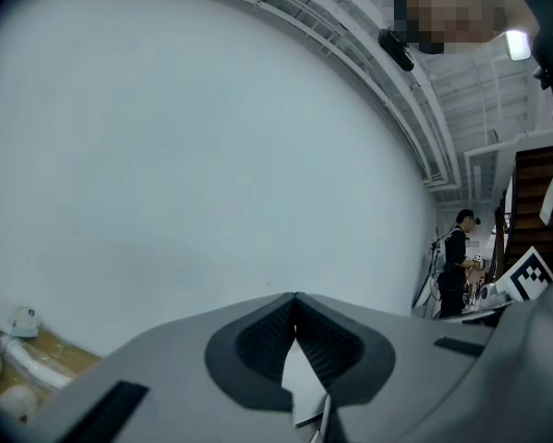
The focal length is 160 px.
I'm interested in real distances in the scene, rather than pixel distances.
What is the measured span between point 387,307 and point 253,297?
1.123 meters

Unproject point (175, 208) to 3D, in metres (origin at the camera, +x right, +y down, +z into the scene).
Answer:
(-0.307, -0.037, 0.435)

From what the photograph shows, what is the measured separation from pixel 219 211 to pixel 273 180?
9.28 inches

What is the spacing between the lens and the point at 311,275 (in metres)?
0.649

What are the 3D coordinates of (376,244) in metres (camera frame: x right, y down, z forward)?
(0.658, 0.160, 0.911)

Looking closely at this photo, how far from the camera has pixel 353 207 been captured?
81.4cm

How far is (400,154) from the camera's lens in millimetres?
1285

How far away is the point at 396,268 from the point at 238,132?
144.8 cm

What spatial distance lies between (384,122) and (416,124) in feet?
1.669

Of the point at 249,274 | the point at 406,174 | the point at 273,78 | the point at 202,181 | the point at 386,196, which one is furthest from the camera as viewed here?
the point at 406,174

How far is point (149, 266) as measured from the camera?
389 mm

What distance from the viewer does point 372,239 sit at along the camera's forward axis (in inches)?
35.00

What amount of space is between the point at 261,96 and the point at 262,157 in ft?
1.018

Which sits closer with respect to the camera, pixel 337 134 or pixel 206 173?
pixel 206 173

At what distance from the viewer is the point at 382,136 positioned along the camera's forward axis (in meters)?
1.093

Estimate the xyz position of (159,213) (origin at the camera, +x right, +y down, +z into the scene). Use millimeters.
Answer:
(-347, -21, 413)

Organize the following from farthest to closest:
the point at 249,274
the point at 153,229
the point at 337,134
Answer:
the point at 337,134
the point at 249,274
the point at 153,229

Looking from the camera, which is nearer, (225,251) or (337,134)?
(225,251)

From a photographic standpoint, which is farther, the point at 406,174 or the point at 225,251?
the point at 406,174

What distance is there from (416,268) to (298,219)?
1720 millimetres

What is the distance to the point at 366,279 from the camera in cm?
84.1

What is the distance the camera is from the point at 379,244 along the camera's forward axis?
0.932 metres

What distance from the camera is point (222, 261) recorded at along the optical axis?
1.615 ft
